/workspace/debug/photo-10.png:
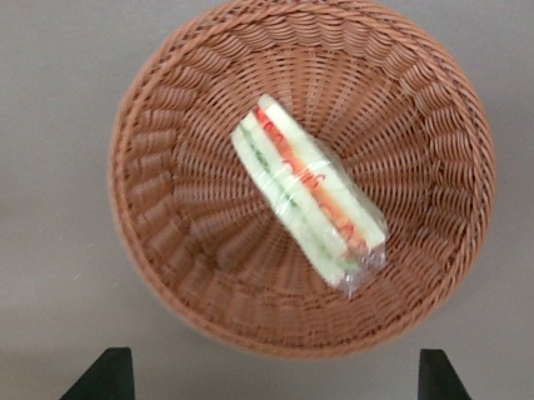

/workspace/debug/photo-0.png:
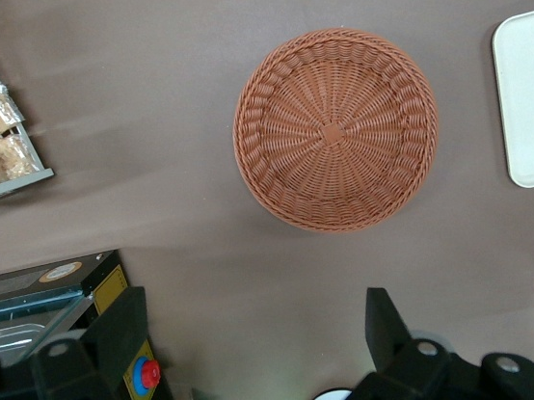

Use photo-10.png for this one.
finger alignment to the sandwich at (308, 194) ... 0.008 meters right, 0.029 meters up
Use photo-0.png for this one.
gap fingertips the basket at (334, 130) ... 0.436 meters
